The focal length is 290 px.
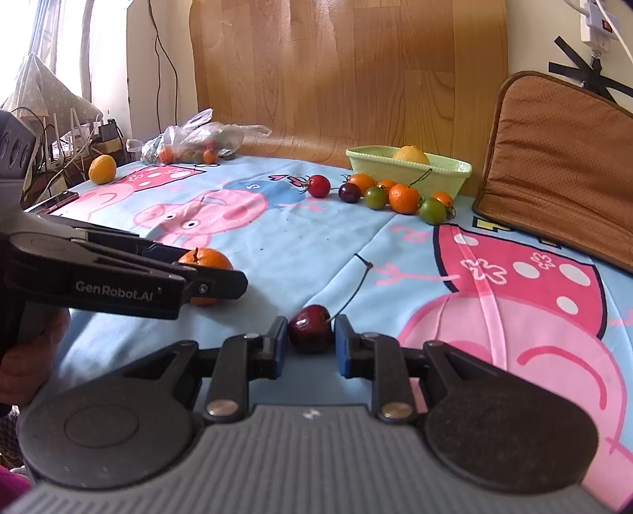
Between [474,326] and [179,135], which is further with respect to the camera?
[179,135]

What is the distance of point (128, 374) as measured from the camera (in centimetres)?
6.4

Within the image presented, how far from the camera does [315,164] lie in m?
0.54

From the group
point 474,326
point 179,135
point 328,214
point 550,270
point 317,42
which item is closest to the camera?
point 474,326

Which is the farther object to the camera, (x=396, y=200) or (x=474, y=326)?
(x=396, y=200)

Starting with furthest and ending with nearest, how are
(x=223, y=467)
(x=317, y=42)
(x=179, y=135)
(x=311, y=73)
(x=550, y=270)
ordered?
(x=179, y=135), (x=311, y=73), (x=317, y=42), (x=550, y=270), (x=223, y=467)

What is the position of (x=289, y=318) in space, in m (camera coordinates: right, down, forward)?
(-0.013, 0.039, 0.177)

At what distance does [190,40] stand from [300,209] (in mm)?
706

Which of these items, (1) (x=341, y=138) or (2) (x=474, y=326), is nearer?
(2) (x=474, y=326)

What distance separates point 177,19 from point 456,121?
32.39 inches

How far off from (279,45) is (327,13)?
0.445ft

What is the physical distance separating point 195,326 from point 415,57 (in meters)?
0.49

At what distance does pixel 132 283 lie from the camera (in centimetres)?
10.4

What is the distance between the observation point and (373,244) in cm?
25.7

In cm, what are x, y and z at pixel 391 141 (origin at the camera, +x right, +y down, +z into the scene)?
(14.9, -20.8, 50.2)

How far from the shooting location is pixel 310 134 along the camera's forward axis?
587mm

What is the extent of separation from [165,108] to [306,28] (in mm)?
543

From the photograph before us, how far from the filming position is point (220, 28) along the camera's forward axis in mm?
554

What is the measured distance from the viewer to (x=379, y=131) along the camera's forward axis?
0.51 metres

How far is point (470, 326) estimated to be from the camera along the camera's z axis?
16.1 centimetres

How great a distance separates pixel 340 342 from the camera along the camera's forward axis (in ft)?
0.36

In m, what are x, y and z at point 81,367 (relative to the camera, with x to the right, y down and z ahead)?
(-0.139, 0.069, 0.129)

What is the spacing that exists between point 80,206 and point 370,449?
53.4 centimetres
